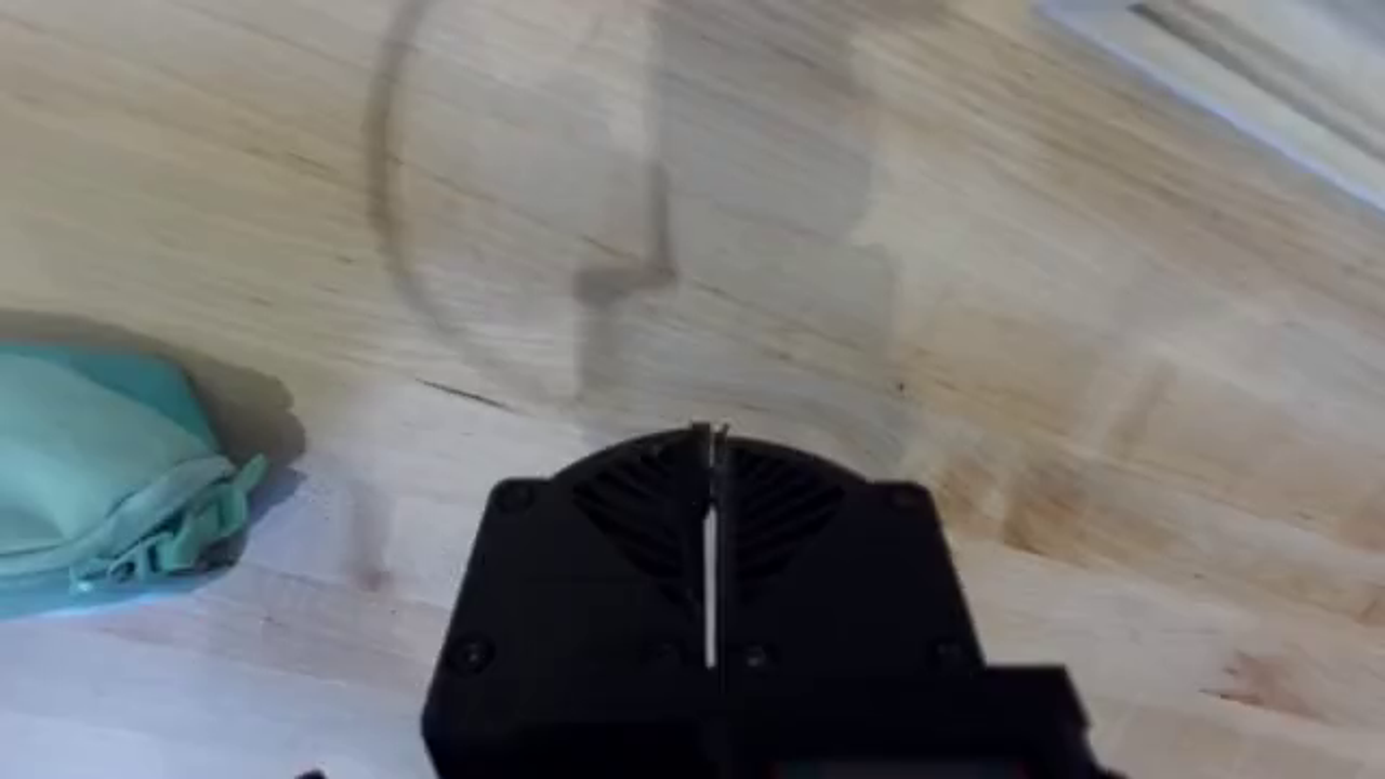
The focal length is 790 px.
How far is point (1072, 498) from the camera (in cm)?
31.8
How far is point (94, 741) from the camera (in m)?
0.313
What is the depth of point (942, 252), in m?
0.271
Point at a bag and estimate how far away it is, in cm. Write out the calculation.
Pixel: (122, 487)
Endpoints: (133, 355), (133, 596)
Span in pixels = 596 − 355 = 241 px
Physical span ≈ 7.4 cm
Depth = focal length × physical span ÷ span in pixels = 790 × 7.4 ÷ 241 = 24.3 cm
